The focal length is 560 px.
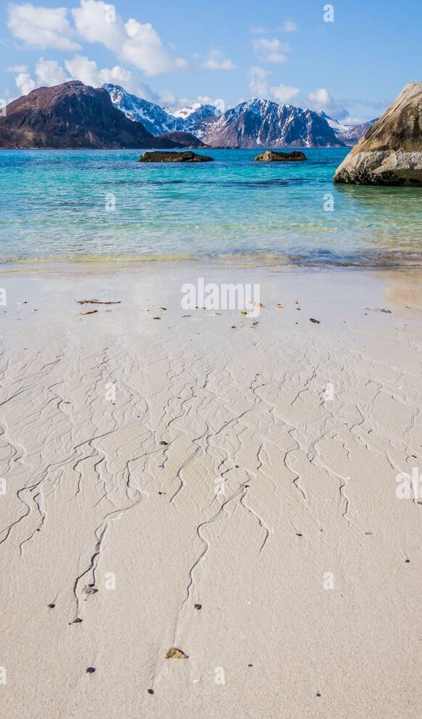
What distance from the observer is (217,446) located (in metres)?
4.32

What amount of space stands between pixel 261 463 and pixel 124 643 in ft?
5.68

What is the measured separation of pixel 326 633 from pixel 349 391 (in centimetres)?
285

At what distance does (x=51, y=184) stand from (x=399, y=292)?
31661mm

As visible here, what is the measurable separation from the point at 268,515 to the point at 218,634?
96cm

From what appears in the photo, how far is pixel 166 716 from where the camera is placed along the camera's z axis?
7.63 ft

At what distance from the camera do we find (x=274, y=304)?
818 centimetres

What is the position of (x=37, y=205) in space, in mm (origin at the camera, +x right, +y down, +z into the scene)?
(-7160, -6368, 22897)

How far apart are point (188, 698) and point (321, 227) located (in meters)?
15.4

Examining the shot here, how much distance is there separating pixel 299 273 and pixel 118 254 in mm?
4395

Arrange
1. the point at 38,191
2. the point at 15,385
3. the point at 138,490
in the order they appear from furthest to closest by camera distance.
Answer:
the point at 38,191
the point at 15,385
the point at 138,490

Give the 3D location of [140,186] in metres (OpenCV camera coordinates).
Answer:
(-4.50, -11.00, 35.07)

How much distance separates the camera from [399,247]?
13158 mm

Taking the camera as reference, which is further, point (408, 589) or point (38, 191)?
point (38, 191)

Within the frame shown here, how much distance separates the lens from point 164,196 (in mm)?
27591

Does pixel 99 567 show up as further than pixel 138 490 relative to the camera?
No

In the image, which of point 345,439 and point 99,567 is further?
point 345,439

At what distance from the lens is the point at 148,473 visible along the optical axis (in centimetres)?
398

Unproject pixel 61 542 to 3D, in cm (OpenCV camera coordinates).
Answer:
(-86, 105, 330)

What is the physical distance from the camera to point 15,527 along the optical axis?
3.43m

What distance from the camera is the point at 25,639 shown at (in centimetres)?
267

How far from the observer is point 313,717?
2322 mm

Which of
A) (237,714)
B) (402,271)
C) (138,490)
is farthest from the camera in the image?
(402,271)
